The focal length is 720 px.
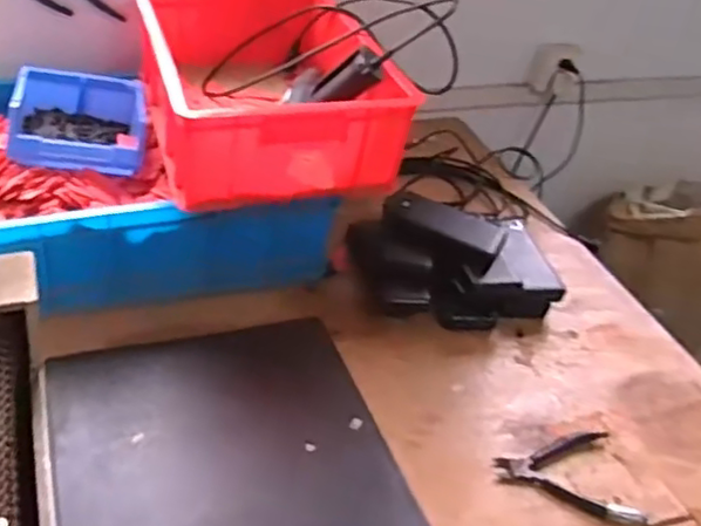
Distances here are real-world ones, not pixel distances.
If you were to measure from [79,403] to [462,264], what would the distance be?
0.52 m

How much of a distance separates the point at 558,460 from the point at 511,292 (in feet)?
0.72

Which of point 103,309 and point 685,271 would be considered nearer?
point 103,309

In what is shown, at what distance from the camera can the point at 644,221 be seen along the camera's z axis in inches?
61.92

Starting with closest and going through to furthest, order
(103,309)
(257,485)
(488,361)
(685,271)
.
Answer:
(257,485) < (103,309) < (488,361) < (685,271)

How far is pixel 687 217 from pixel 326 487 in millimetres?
1007

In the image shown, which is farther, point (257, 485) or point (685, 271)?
point (685, 271)

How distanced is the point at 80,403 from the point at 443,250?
500mm

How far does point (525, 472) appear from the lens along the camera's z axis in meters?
0.87

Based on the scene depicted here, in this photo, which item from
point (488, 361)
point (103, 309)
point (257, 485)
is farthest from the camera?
point (488, 361)

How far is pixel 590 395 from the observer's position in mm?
980

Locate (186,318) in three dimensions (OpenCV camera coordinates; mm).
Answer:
(-218, 69, 946)

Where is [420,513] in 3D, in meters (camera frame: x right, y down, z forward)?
(0.063, 0.248, 0.801)

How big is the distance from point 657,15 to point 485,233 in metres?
1.18

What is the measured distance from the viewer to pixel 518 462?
0.87 meters

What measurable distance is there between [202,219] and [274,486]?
31.7cm

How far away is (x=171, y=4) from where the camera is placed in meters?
1.02

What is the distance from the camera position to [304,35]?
1093 millimetres

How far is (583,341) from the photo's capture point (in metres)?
1.04

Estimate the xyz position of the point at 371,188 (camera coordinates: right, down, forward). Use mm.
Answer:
(21, -99, 927)

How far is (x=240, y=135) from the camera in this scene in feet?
2.63

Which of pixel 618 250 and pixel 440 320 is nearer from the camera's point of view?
pixel 440 320

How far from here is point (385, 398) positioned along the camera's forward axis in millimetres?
905
